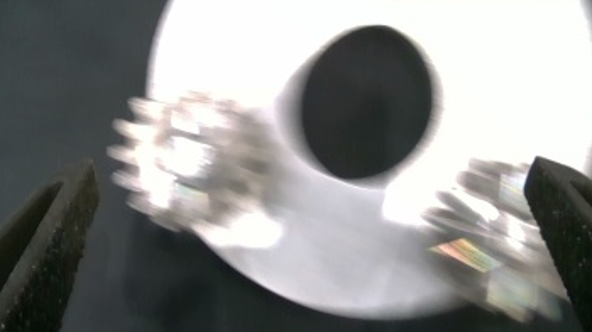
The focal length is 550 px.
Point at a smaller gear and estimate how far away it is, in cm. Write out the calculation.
Pixel: (191, 154)
Edges: (184, 96), (196, 231)
Apparent size = sqrt((196 - 184)^2 + (231 - 96)^2) = 136 px
Physical size: about 3.9 cm
Depth = focal length * physical size / apparent size = 550 * 3.9 / 136 = 15.8 cm
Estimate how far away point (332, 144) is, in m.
0.178
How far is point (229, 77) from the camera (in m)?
0.174
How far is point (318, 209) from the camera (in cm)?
17.8
